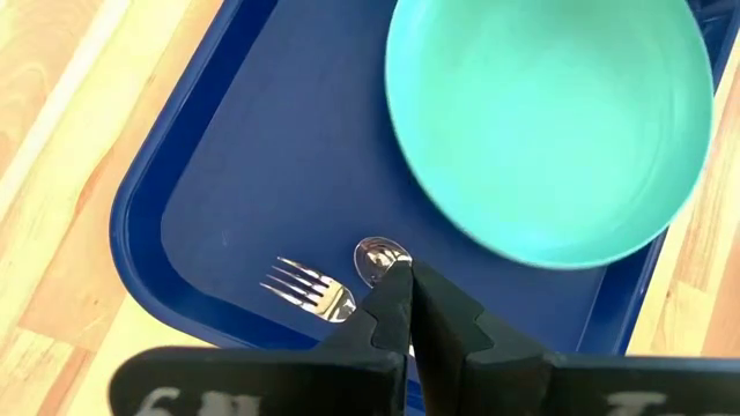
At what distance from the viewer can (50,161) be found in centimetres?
23.1

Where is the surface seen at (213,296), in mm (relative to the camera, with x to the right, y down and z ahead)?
(-103, 54, 239)

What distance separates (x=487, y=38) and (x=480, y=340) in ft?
0.88

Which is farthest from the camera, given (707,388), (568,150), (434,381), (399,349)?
(568,150)

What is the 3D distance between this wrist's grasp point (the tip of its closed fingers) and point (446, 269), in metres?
0.17

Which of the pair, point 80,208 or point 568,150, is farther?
point 568,150

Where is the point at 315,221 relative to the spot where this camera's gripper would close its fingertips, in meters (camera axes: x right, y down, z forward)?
(-0.050, -0.013, 0.145)

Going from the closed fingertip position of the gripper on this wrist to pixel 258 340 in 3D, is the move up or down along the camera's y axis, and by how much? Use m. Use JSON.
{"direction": "down", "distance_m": 0.059}

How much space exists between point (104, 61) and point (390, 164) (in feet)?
0.65

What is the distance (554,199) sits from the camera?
0.895 ft

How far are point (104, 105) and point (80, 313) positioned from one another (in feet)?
0.43

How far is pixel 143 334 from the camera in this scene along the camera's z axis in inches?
9.21

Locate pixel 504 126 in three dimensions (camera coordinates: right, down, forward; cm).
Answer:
(9.6, -6.2, 27.3)

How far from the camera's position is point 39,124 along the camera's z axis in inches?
9.12

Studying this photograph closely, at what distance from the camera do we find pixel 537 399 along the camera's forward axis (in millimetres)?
39

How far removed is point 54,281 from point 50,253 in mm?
17

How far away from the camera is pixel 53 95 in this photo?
23.4 centimetres

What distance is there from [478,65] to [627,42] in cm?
11.8

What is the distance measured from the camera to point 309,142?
25.7 centimetres

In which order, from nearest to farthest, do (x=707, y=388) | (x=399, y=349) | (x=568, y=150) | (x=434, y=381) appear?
(x=707, y=388) → (x=399, y=349) → (x=434, y=381) → (x=568, y=150)

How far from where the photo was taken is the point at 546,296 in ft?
0.92

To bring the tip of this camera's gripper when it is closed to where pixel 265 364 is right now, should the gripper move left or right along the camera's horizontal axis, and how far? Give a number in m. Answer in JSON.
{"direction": "left", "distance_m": 0.020}

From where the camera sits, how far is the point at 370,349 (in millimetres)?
59

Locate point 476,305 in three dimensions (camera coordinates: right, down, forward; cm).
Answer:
(2.1, 1.9, 7.5)

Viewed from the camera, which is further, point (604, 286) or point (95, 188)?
point (604, 286)

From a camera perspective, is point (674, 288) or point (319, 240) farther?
point (674, 288)

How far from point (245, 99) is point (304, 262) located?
0.12 m
